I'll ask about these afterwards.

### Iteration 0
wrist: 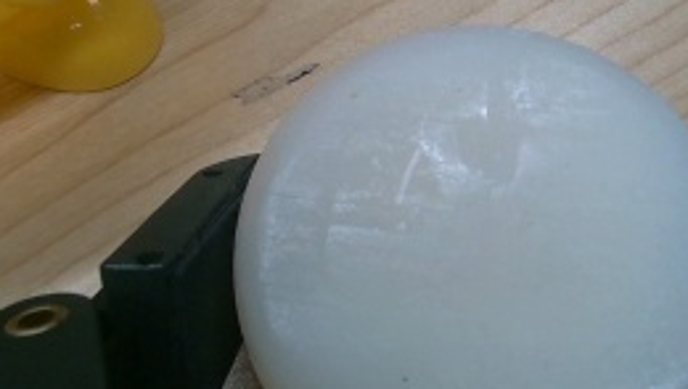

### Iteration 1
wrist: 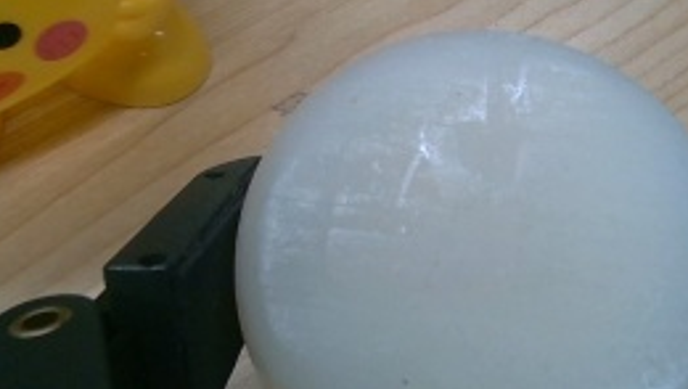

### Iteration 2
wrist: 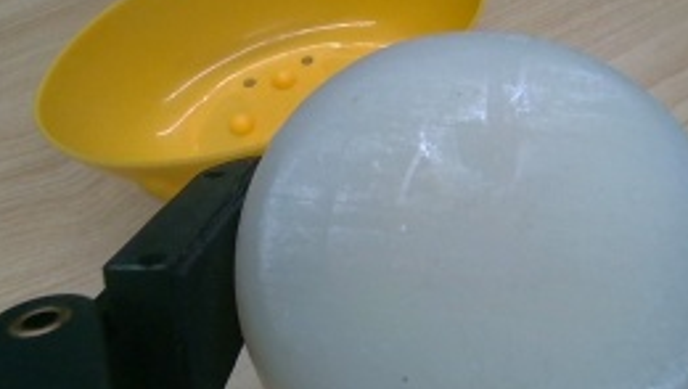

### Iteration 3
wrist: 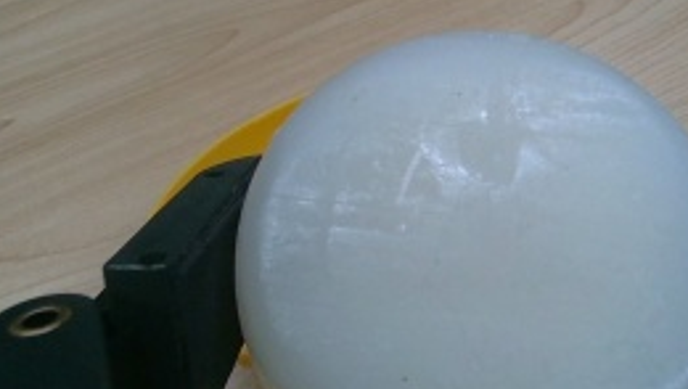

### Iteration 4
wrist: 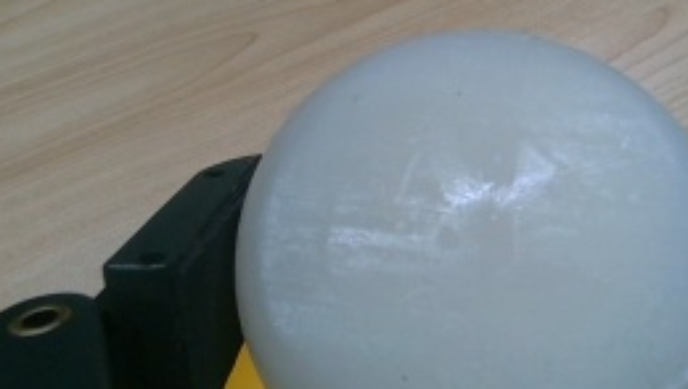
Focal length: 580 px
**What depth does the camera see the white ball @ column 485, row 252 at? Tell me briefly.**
Looks like 65 mm.

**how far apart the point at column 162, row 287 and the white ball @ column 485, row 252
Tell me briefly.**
That's roughly 37 mm.

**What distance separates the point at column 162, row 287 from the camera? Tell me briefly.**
The depth is 68 mm.

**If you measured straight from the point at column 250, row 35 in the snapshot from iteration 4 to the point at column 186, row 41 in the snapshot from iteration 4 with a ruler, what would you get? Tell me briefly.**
roughly 24 mm

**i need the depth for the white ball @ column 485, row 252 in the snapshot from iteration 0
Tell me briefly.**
Roughly 65 mm.

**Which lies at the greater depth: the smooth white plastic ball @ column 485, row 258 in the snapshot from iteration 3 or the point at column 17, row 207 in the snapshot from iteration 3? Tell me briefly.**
Looks like the point at column 17, row 207 in the snapshot from iteration 3.

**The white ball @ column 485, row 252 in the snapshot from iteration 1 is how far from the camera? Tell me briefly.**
66 mm, roughly.

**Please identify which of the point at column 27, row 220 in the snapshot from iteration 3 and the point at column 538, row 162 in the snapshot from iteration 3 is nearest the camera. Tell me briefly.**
the point at column 538, row 162 in the snapshot from iteration 3

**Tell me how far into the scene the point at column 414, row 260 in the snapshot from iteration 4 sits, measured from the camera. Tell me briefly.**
Around 66 mm.

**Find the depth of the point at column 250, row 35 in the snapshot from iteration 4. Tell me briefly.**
225 mm.

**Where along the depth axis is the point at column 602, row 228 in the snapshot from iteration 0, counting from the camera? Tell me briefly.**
It's roughly 64 mm from the lens.

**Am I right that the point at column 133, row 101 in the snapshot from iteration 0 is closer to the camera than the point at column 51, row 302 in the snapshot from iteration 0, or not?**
nope

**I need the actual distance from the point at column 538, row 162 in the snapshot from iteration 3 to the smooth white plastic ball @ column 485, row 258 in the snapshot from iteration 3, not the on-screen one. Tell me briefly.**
My estimate is 14 mm.

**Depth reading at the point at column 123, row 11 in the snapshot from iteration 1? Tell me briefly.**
Its depth is about 117 mm.

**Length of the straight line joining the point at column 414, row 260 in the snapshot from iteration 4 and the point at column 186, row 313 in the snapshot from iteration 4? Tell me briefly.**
The distance is about 27 mm.

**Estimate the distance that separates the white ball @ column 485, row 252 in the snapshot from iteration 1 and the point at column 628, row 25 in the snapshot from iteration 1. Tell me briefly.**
Somewhere around 120 mm.

